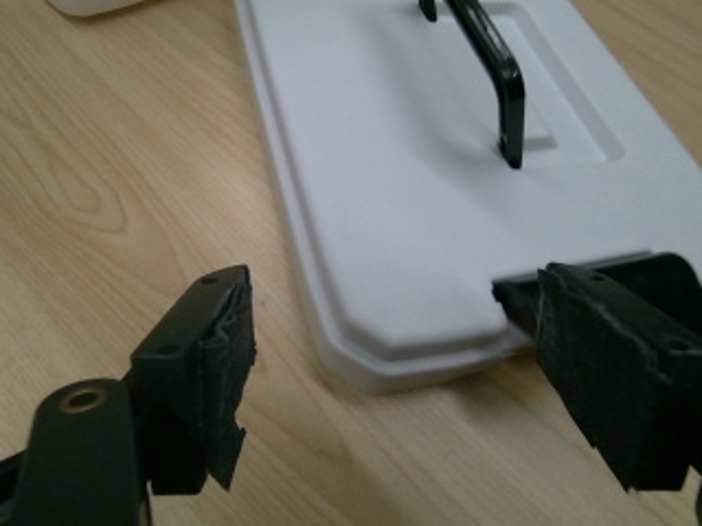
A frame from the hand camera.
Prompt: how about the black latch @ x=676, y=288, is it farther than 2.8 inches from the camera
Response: yes

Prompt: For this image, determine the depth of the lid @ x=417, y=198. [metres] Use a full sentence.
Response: The z-distance from the camera to the lid @ x=417, y=198 is 0.17 metres.

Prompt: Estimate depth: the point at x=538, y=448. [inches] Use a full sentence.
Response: The distance between the lens and the point at x=538, y=448 is 7 inches.

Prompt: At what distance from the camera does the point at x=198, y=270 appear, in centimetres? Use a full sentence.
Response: Along the camera's viewing axis, the point at x=198, y=270 is 18 centimetres out.

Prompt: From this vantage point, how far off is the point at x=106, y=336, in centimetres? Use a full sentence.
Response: The point at x=106, y=336 is at a depth of 16 centimetres.

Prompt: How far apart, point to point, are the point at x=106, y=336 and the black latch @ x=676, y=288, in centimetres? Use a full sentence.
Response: As the crow flies, the point at x=106, y=336 to the black latch @ x=676, y=288 is 20 centimetres.

